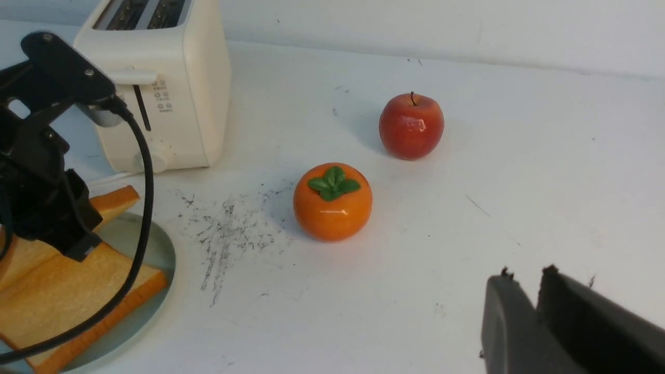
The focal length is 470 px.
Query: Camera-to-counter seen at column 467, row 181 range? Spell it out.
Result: Fifty-seven centimetres.
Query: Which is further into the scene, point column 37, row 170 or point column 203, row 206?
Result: Point column 203, row 206.
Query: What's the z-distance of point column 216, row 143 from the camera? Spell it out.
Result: Fifty-six centimetres.
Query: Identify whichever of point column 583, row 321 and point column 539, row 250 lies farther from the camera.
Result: Point column 539, row 250.
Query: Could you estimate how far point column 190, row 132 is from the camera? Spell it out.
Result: Fifty-two centimetres.
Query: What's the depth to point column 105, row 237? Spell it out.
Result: Forty-nine centimetres.
